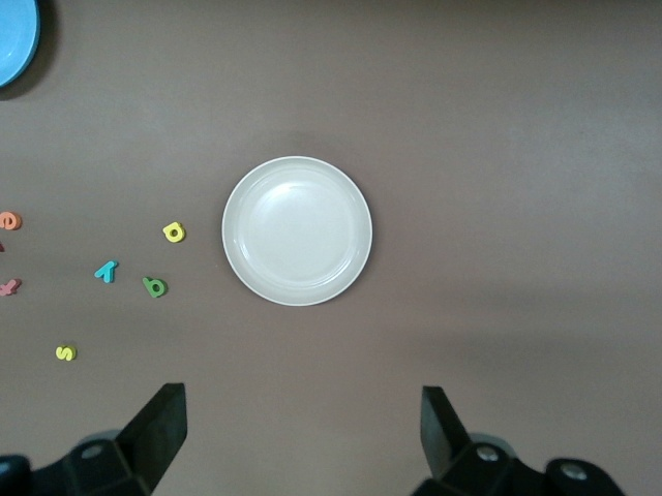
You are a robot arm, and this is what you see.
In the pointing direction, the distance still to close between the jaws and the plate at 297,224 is 0.390 metres.
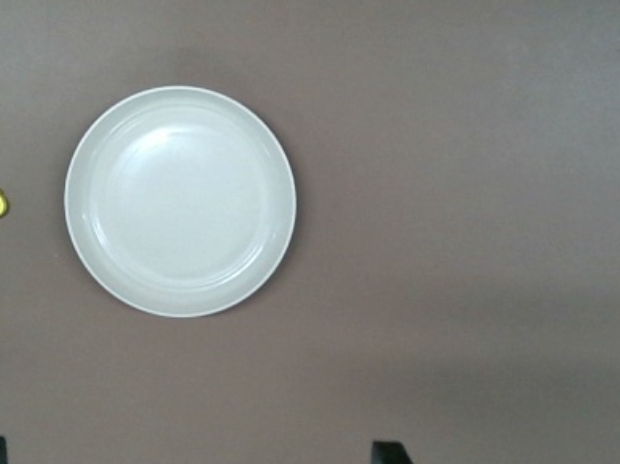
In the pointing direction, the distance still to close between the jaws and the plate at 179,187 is 0.389 metres.
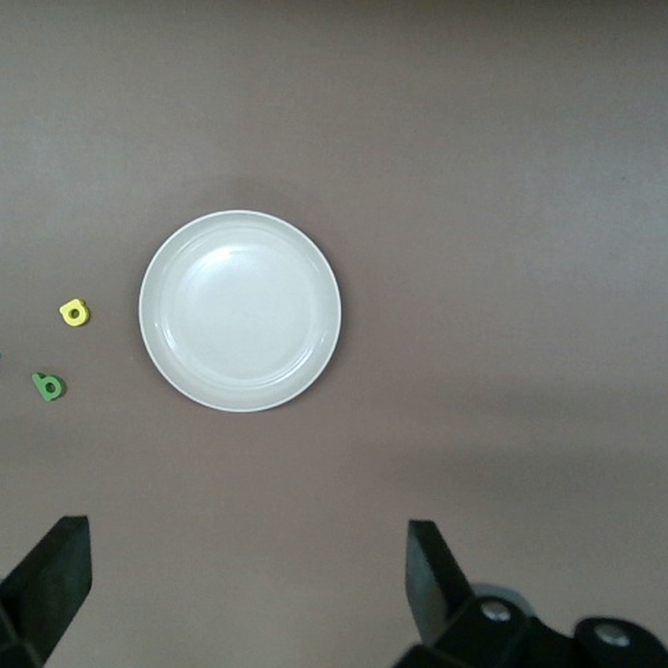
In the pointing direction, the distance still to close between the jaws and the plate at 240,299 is 0.390 metres.
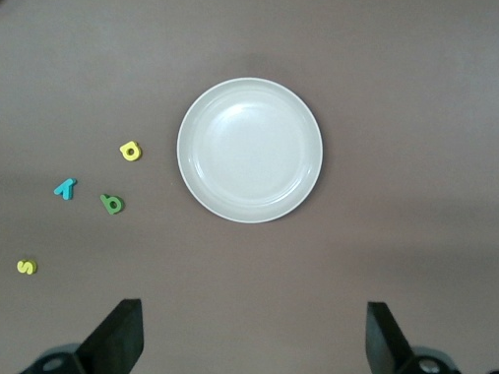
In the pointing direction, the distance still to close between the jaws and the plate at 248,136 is 0.381 metres.
